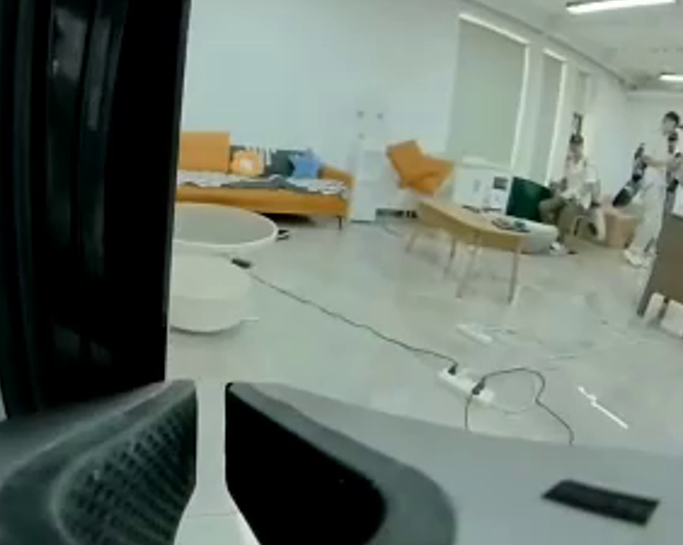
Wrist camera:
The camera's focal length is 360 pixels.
Range to point (526, 76) in centimeters? Reply in plain English.
=> Depth: 485 cm.
In this picture, how far from the camera is point (330, 15) in centimeters? Reply in plain English.
=> Point (330, 15) sits about 321 cm away.
i need the depth for point (483, 337)
(Unit: centimeters) Reply in plain English.
=> Looks like 213 cm.
Tell me how far into the scene point (366, 192) sits, measured from the camera. (Unit: centimeters) Reply in plain English.
=> Close to 387 cm.
How far would I have to move to get from point (526, 76) to point (483, 337) in a straight line in centimeters? Reply in plain English.
=> 449 cm or so.
For this image, determine the depth of point (398, 170). (Unit: centimeters) Reply in plain English.
=> That's 377 cm.
depth of point (405, 64)
(Unit: centimeters) Reply in plain English.
=> 382 cm, roughly.
Find the depth of point (432, 180). (Unit: centimeters) Reply in plain English.
=> Depth: 380 cm.
